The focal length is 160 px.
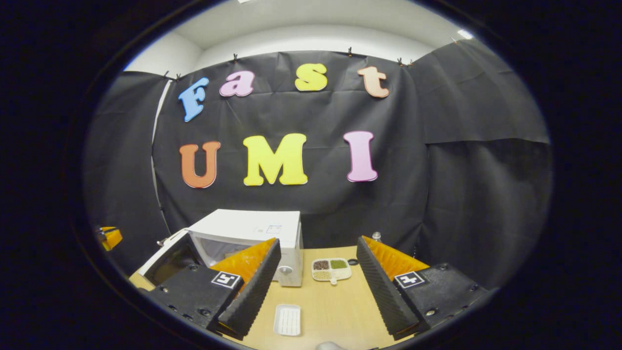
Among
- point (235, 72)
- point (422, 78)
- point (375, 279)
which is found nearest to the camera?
point (375, 279)

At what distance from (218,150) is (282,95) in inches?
20.89

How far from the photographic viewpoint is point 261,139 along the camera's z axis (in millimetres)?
852

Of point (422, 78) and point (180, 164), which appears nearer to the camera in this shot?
point (422, 78)

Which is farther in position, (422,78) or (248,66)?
(248,66)

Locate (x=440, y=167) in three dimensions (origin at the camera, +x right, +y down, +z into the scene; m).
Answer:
(0.723, -0.052, 0.671)

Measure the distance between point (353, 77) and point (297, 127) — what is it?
538mm

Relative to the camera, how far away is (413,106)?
2.508ft

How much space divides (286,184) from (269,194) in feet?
0.393

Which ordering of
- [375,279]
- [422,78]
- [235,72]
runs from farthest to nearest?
[235,72], [422,78], [375,279]

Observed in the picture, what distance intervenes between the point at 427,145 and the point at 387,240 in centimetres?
73.2

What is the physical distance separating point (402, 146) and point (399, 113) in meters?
0.236

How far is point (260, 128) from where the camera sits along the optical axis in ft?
2.776

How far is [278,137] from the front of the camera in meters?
0.860

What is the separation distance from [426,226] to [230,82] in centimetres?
166.2

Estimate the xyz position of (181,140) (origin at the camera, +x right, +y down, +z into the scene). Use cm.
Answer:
(-90.2, -27.8, 80.2)

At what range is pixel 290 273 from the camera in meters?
0.421

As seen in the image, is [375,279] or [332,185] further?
[332,185]

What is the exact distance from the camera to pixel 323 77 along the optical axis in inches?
32.31

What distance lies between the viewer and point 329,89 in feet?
2.738

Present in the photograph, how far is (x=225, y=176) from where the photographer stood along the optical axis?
83.9 centimetres

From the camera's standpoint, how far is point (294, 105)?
84.4 cm

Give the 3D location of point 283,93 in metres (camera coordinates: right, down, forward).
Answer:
(-0.164, -0.555, 0.831)
